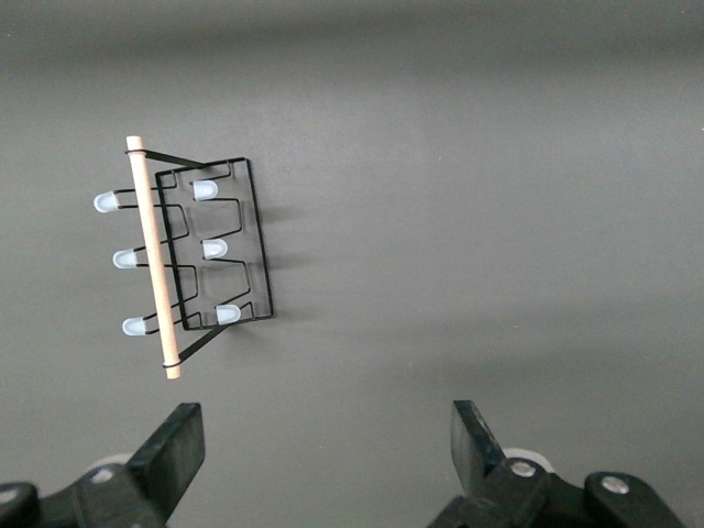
From where this photo was taken, how far away is the spot at (462, 461)? A rough figure will do.

~5 in

I want to know how far the spot at (215, 125) is from the camera. A rough figure will do.

~23 in

Depth estimate for the spot at (108, 165), please. A rough figure will do.

~23 in

How far is the spot at (414, 468) to the spot at (377, 506)? A rough figure will do.

~3 in

Range to the spot at (234, 447)? A rough figure will do.

~25 in

